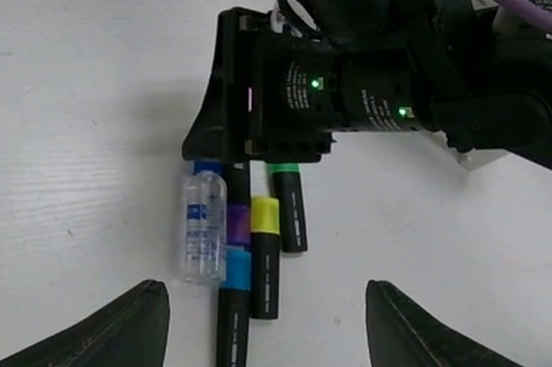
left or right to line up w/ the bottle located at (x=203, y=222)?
left

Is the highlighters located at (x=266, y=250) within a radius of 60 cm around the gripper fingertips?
yes

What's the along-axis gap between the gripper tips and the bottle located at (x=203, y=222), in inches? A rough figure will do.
about 8 in

